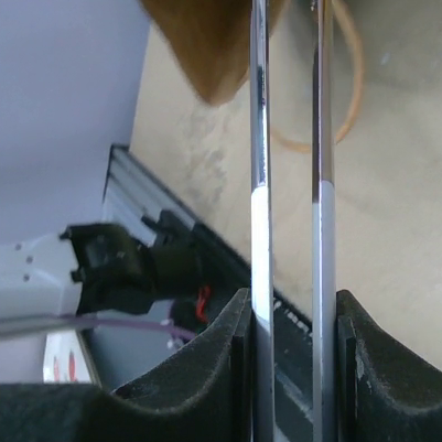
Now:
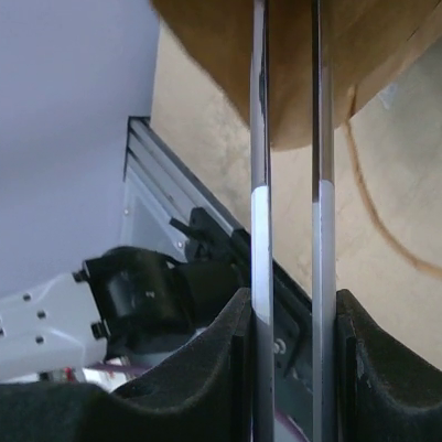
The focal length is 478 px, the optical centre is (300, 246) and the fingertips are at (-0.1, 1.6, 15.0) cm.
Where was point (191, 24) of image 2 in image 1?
[171, 10]
